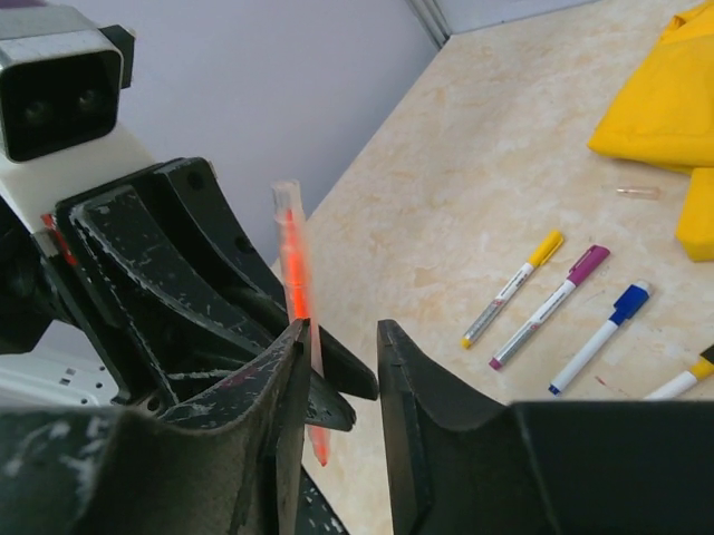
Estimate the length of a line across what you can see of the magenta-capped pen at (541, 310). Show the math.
Actual span ≈ 13.8 cm
Endpoints: (491, 365), (602, 247)
Span in the image = √((602 − 491)² + (365 − 247)²) = 162 px
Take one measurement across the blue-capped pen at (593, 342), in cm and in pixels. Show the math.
Actual span ≈ 11.1 cm
Endpoints: (550, 392), (647, 283)
Span in the image = √((647 − 550)² + (392 − 283)²) = 146 px
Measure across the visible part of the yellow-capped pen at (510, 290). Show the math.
Actual span ≈ 14.0 cm
Endpoints: (462, 345), (560, 233)
Span in the image = √((560 − 462)² + (345 − 233)²) = 149 px
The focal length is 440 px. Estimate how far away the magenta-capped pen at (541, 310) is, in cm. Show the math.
Depth = focal length × actual span ÷ span in the image = 440 × 13.8 ÷ 162 = 37.5 cm
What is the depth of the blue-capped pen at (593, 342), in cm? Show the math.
Depth = focal length × actual span ÷ span in the image = 440 × 11.1 ÷ 146 = 33.5 cm
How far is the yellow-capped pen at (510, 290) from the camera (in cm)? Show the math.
Depth = focal length × actual span ÷ span in the image = 440 × 14.0 ÷ 149 = 41.3 cm
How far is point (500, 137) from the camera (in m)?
0.56
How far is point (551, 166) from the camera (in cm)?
47.2
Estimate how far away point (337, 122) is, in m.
0.81
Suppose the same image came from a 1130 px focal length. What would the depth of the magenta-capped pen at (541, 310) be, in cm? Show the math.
Depth = focal length × actual span ÷ span in the image = 1130 × 13.8 ÷ 162 = 96.3 cm
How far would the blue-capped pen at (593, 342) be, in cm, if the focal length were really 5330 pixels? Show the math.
Depth = focal length × actual span ÷ span in the image = 5330 × 11.1 ÷ 146 = 405.2 cm
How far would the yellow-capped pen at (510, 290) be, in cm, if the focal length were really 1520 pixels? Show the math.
Depth = focal length × actual span ÷ span in the image = 1520 × 14.0 ÷ 149 = 142.8 cm
